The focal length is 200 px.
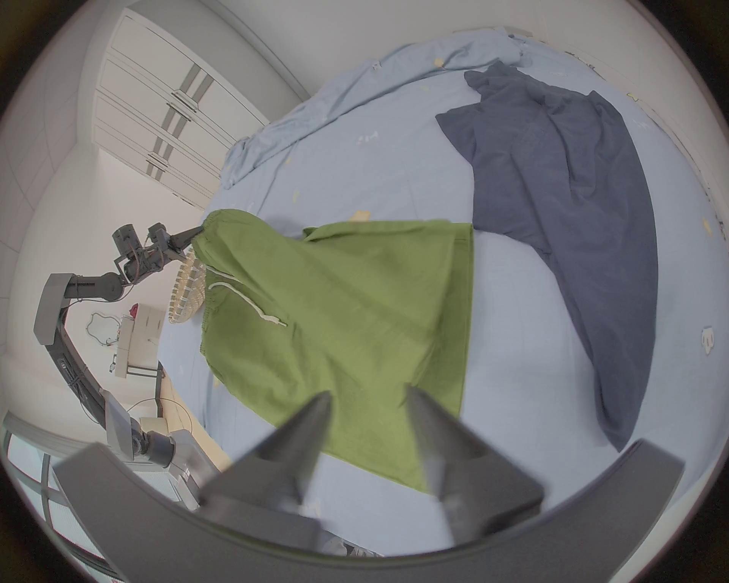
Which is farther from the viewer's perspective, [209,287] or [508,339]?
[209,287]

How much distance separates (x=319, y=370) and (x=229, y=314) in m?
0.255

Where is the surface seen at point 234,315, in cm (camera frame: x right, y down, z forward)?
(-25.4, 4.7, 34.2)

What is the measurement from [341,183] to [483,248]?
0.272 meters

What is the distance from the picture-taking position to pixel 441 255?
0.192 meters

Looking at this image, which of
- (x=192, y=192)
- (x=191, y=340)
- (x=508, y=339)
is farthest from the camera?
(x=192, y=192)

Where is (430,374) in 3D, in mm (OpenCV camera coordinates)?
(61, 74, 164)

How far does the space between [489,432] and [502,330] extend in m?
0.091

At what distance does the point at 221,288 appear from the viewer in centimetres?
37.2

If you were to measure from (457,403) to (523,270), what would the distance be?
13.9cm

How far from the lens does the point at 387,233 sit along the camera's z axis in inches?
9.28

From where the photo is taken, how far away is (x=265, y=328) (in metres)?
0.293

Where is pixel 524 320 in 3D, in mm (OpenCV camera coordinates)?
(145, 26, 145)

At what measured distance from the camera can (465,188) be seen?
0.215m

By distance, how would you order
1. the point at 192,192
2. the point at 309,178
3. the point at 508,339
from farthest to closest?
the point at 192,192
the point at 309,178
the point at 508,339

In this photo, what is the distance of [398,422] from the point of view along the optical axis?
16.2 cm

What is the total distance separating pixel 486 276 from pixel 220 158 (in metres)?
1.909

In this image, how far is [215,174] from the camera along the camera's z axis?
1.317 m

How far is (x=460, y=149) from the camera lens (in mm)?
234

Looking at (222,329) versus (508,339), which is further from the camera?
(222,329)

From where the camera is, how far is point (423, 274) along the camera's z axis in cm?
19.1

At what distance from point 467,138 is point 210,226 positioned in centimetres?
50.2

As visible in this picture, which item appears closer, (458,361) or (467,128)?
(458,361)
